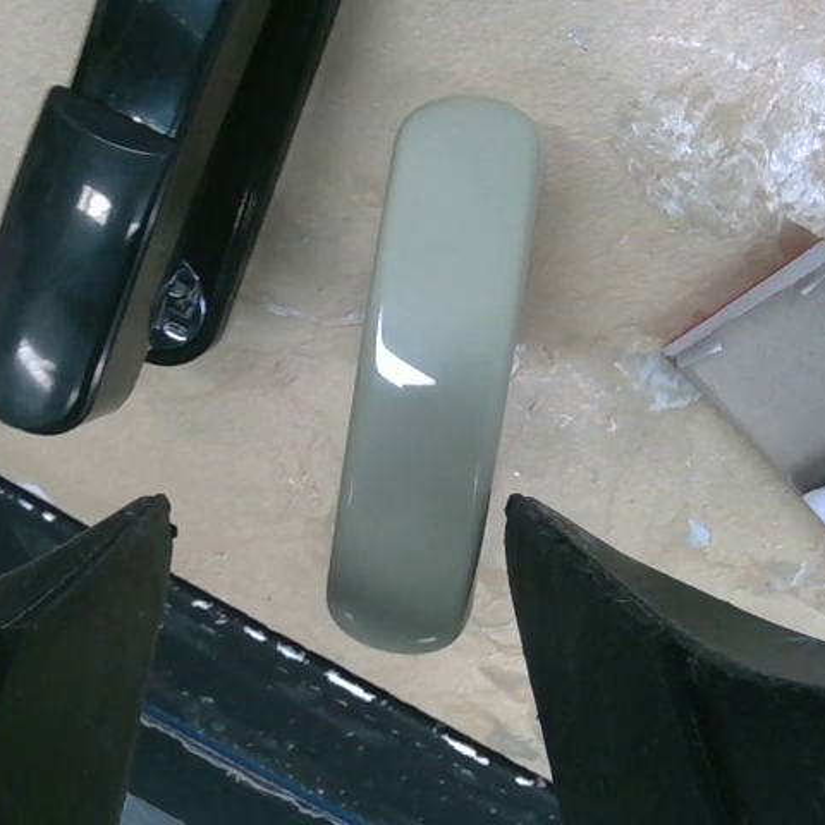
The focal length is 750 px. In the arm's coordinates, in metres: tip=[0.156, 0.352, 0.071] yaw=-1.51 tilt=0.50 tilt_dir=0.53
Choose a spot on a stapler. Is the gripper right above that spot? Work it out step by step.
Stapler: pixel (164, 133)
Spot straight below the gripper: (332, 554)
Gap right in the picture ≈ -0.030 m
Gap up in the picture ≈ 0.078 m
Picture right, in the arm's axes = (cos(yaw), sin(yaw)) = (cos(-1.51), sin(-1.51)) = (0.061, -0.998)
Picture up, in the arm's axes = (-sin(yaw), cos(yaw)) = (0.998, 0.061)
Move = gap right × picture right + gap up × picture up = -0.030 × (0.061, -0.998) + 0.078 × (0.998, 0.061) = (0.076, 0.035) m
Goal = tip + move = (0.156, 0.352) + (0.076, 0.035) = (0.232, 0.387) m
Length of the move = √(0.076² + 0.035²) = 0.084 m
Lined up (within 0.02 m)? 0.084 ≥ 0.02, so no
